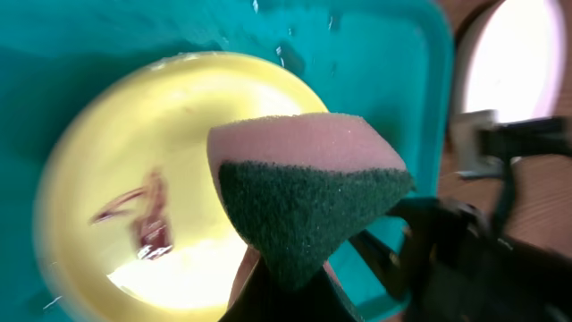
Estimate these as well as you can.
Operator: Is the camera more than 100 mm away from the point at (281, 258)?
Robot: No
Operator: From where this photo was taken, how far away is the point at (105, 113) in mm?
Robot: The camera depth at the point at (105, 113) is 157 mm.
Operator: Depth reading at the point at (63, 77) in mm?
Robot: Along the camera's viewing axis, the point at (63, 77) is 145 mm out.
